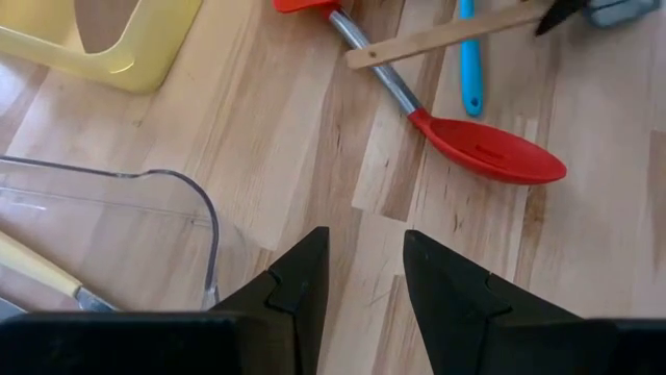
<question>Using screen coordinates where y increases downward, is the dy needed to move a cursor from the wooden handle located at <401, 47> to the red spatula located at <493, 152> negative or positive?
(A) positive
(B) negative</question>
<answer>(A)</answer>
<question>If y grows downward from the top of the photo, does the red spatula located at <493, 152> have a smaller y than the blue-handled utensil located at <470, 55>?
(A) no
(B) yes</question>
<answer>(A)</answer>
